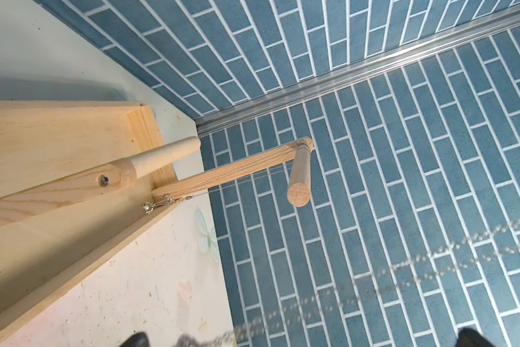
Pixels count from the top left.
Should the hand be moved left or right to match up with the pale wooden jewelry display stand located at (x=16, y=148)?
Left
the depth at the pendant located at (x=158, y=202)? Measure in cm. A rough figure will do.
46 cm
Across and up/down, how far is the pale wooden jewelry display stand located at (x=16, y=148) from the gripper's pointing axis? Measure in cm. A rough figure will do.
Left: 26 cm, down: 3 cm
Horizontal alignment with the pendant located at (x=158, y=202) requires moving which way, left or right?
Left
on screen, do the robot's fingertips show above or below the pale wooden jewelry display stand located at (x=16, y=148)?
Below
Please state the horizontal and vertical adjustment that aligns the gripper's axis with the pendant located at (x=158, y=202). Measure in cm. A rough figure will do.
Left: 21 cm, down: 17 cm
